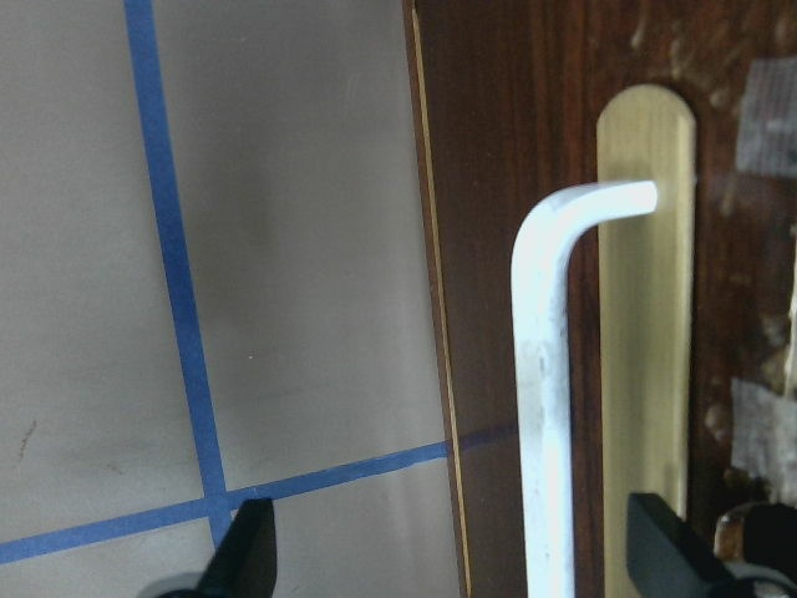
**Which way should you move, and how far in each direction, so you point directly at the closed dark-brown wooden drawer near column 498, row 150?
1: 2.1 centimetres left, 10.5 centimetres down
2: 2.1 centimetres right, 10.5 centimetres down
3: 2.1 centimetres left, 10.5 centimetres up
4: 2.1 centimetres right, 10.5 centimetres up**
4

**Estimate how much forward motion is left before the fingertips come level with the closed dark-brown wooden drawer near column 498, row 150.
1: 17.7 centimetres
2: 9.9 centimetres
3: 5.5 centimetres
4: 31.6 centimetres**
3

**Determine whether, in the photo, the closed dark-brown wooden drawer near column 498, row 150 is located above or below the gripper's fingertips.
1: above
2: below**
1

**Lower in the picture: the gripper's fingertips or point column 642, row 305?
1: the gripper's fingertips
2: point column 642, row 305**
1

